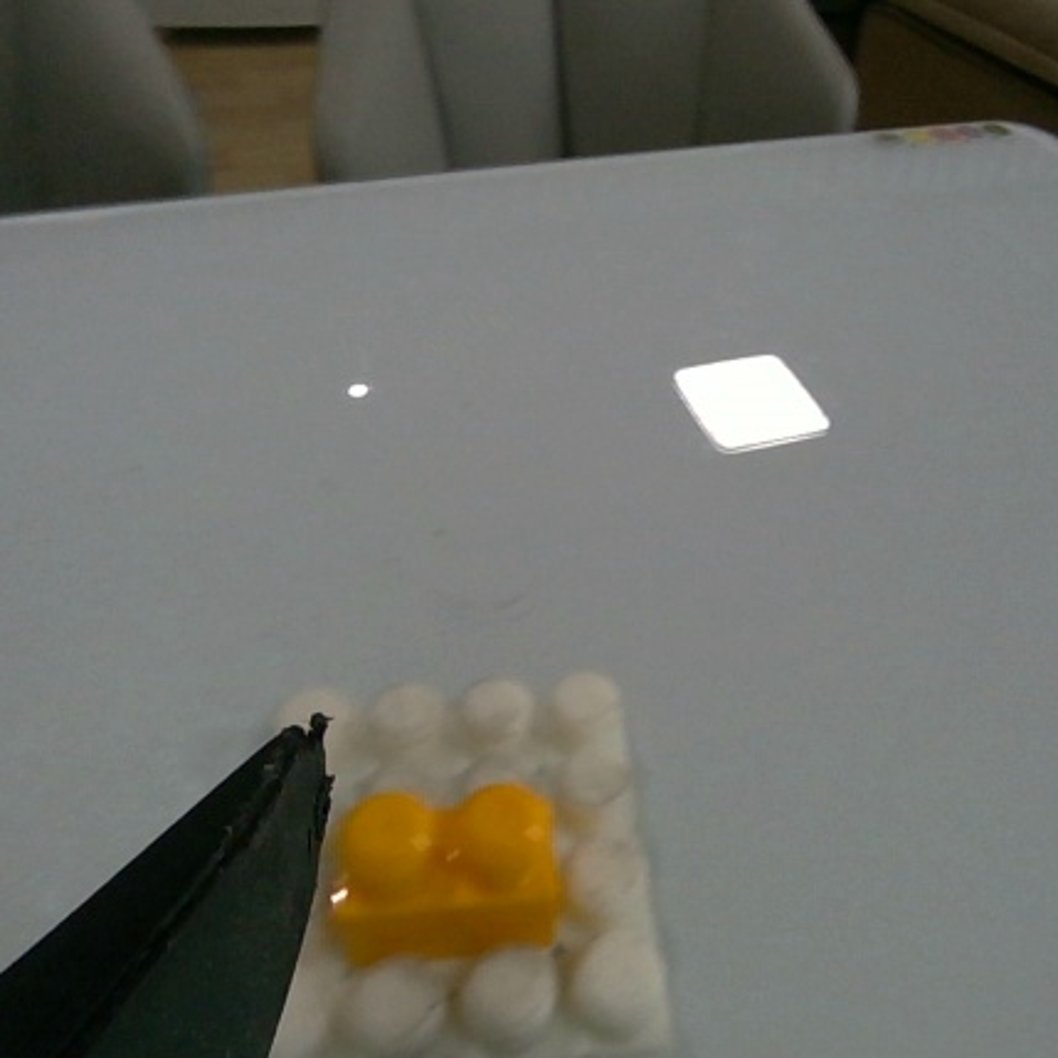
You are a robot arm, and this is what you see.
(1) What's the span of the yellow block at pixel (x=447, y=869) along its longest direction, in inches?
Solution: My estimate is 2.3 inches.
(2) How wide is the yellow block at pixel (x=447, y=869), for grasping purposes, in inches?
Solution: Maybe 1.5 inches.
(3) Report the depth value at the yellow block at pixel (x=447, y=869). Give it in inches.
Solution: 10.1 inches from the camera.
